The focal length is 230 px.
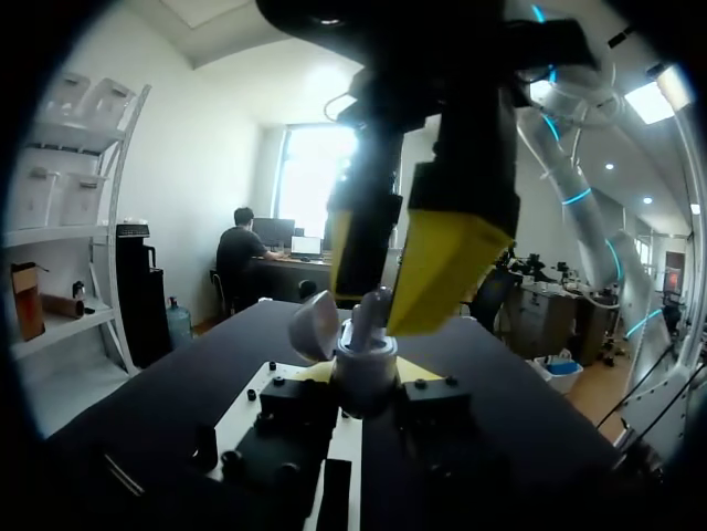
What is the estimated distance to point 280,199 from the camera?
2707 millimetres

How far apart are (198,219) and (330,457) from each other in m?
2.29

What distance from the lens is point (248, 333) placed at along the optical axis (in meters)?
0.44

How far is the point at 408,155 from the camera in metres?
2.53

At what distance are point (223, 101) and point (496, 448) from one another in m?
2.90

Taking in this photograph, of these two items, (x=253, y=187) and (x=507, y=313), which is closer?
(x=507, y=313)

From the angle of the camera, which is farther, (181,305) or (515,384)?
(181,305)

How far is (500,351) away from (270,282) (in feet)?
7.36

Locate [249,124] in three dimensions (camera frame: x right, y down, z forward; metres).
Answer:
(-1.389, -1.763, 2.154)

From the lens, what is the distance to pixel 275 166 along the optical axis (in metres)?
2.61

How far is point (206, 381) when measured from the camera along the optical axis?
0.25 m

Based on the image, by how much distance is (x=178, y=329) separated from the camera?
4.090 feet

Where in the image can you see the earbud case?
(365,356)

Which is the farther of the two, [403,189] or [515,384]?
[403,189]

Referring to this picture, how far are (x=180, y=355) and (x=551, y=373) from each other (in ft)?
5.70

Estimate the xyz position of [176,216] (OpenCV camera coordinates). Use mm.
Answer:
(-1589, -458, 1454)

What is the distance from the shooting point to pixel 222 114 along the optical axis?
65.50 inches

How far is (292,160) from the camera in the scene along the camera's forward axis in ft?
8.63
